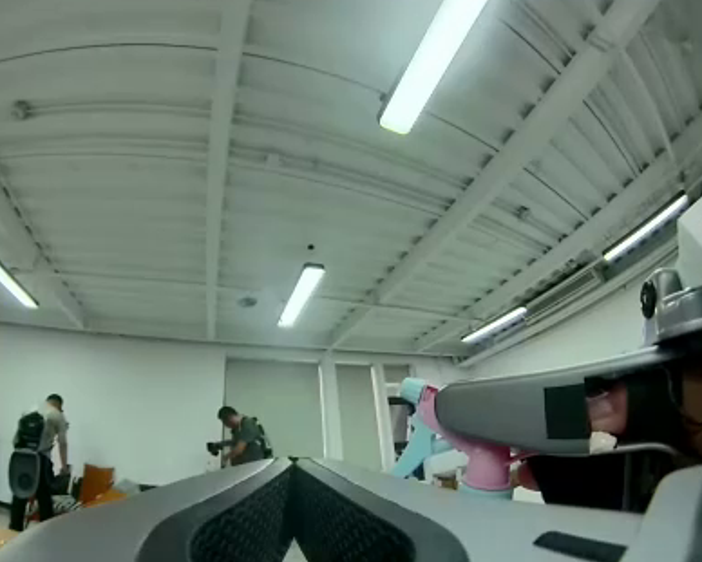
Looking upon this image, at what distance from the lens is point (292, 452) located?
3434 mm

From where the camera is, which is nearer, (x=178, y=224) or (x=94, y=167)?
(x=94, y=167)

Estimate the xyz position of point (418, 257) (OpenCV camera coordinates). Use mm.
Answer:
(660, -233, 2709)

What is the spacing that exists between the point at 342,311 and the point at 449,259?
1533 millimetres

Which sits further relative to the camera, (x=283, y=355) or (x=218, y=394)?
(x=283, y=355)

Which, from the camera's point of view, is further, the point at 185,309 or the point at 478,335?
the point at 478,335

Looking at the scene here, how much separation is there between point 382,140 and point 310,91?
0.567m

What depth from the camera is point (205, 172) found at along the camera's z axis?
1670 millimetres

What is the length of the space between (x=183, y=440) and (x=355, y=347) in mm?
3021

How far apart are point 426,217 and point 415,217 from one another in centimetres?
10.1

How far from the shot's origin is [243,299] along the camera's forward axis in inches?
97.63

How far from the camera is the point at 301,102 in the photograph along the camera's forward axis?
146.1cm

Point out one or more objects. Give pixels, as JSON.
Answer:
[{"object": "bottle", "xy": [485, 474]}]

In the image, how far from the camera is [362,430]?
160.29 inches

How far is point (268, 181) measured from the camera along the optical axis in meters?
1.862

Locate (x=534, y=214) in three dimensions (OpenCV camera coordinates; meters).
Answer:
(1.821, -0.686, 2.563)

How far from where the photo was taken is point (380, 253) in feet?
9.132

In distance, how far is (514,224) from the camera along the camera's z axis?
8.743 ft
